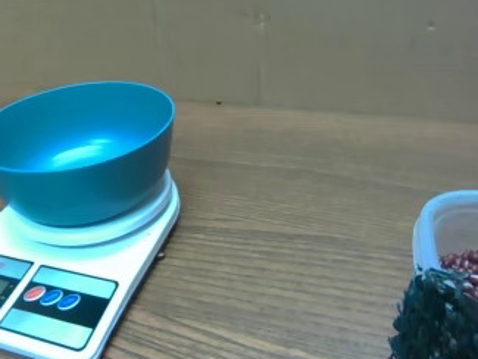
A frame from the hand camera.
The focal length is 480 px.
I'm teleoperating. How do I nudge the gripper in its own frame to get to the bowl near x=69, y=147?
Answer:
left 10.3 cm / down 14.7 cm / forward 34.5 cm
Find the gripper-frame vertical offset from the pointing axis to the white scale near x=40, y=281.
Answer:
down 17.8 cm
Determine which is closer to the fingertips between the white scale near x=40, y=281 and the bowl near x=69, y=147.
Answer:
white scale
